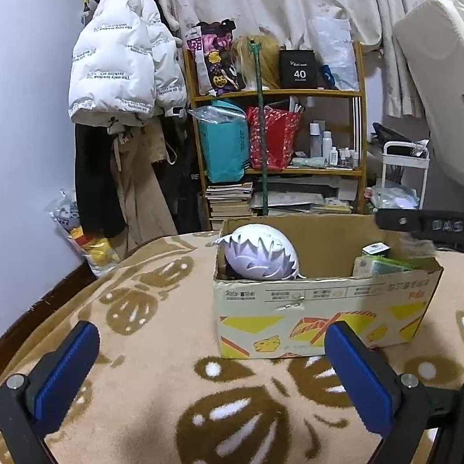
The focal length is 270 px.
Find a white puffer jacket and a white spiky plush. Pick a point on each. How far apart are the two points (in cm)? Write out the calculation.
White puffer jacket: pixel (125, 67), depth ~ 65.7 cm
White spiky plush: pixel (258, 251), depth ~ 20.6 cm
Difference in the image plane ~ 62.8 cm
Depth difference = 65.7 - 20.6 = 45.1 cm
Distance = sqrt(difference in the image plane**2 + depth difference**2) = sqrt(62.8**2 + 45.1**2) = 77.3 cm
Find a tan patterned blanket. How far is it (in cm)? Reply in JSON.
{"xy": [173, 434], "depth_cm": 21.0}
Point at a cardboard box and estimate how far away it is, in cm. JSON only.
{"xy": [272, 318], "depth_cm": 24.1}
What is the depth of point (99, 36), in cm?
60.4
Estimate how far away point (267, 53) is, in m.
0.83
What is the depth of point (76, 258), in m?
1.19
